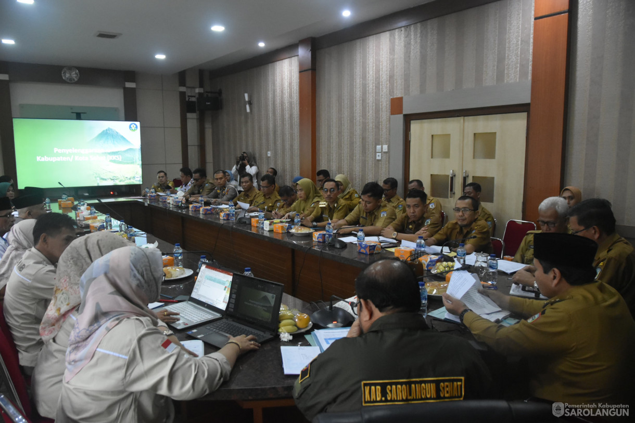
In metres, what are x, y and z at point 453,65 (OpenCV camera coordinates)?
(1.59, -1.71, 4.99)

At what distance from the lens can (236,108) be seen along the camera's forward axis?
29.0 ft

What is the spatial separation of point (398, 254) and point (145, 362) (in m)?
1.88

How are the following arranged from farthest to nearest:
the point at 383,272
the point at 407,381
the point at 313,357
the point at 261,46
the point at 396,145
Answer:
the point at 261,46
the point at 396,145
the point at 313,357
the point at 383,272
the point at 407,381

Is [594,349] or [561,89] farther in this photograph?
[561,89]

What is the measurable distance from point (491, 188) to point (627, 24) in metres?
1.91

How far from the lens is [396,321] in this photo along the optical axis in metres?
1.17

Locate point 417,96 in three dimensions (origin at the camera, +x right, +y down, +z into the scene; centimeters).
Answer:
(126, -144, 534)

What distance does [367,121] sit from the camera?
6.07 m

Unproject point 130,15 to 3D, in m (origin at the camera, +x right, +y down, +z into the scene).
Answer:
(-2.19, -2.30, 4.97)

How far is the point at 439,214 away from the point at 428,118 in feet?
5.92

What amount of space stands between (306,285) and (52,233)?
1956mm

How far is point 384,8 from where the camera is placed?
5395mm

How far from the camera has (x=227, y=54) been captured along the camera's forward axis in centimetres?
779

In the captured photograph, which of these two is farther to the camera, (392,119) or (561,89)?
(392,119)

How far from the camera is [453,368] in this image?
1.09m

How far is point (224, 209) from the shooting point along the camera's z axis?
505 centimetres

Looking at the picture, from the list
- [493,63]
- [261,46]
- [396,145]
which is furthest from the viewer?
[261,46]

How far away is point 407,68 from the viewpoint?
5488mm

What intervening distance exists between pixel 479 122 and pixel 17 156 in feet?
25.6

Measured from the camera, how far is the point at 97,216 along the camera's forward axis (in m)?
4.95

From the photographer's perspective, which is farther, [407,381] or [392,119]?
[392,119]

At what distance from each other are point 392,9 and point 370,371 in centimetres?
535
